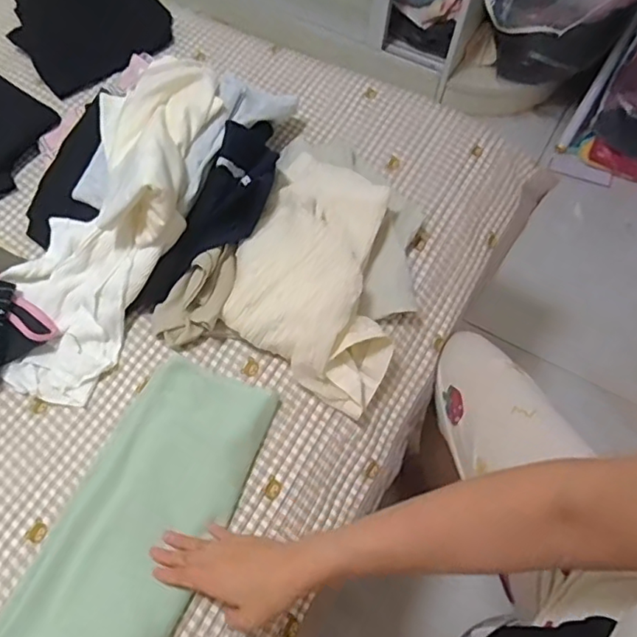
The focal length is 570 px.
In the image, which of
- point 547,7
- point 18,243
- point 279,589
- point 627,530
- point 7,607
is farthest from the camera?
point 547,7

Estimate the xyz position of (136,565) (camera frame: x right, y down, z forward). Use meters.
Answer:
(-0.195, 0.262, 0.582)

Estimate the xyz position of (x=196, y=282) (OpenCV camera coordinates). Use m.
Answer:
(-0.157, -0.044, 0.711)

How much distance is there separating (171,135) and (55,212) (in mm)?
202

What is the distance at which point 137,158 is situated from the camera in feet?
2.255

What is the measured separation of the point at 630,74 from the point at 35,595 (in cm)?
164.5

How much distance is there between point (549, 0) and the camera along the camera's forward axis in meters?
1.451

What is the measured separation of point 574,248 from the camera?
1.827m

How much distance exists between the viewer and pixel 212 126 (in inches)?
31.37

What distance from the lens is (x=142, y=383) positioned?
69.6 centimetres

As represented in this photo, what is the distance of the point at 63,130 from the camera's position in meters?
0.884

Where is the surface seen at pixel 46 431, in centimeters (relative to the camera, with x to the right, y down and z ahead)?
(-33.0, 13.8, 66.5)

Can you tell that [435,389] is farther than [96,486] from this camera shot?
Yes

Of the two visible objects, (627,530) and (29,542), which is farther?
(29,542)

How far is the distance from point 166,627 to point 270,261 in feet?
1.368

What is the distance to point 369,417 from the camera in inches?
27.77

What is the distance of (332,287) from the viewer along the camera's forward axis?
2.224ft

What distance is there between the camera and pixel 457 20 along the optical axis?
5.306ft

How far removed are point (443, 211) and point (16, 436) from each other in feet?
2.099

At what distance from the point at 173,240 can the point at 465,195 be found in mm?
435

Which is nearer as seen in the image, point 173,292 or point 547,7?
point 173,292

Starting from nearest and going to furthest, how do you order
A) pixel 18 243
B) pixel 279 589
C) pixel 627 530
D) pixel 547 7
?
pixel 627 530 < pixel 279 589 < pixel 18 243 < pixel 547 7

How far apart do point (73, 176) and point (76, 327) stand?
23.1 centimetres
